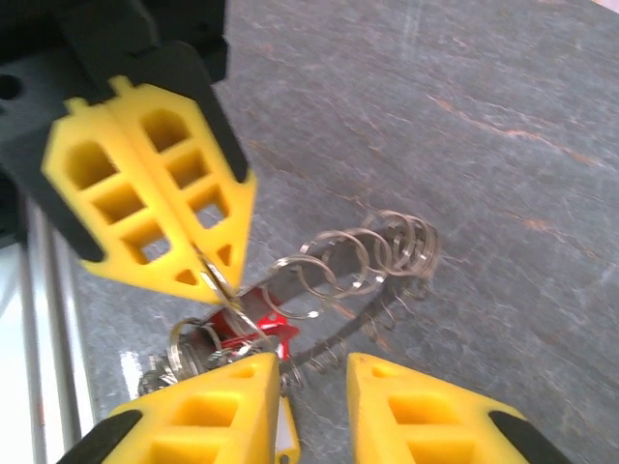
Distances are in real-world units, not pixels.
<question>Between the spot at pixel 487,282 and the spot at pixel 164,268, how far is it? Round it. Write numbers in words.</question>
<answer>Ten inches.</answer>
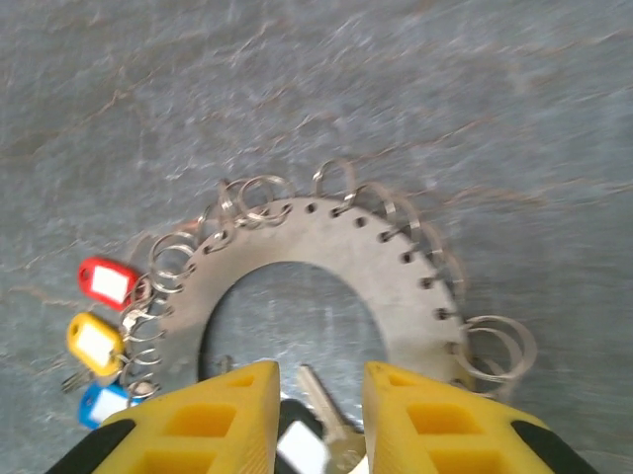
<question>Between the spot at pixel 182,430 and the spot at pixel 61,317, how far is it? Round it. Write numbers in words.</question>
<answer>Eight inches.</answer>
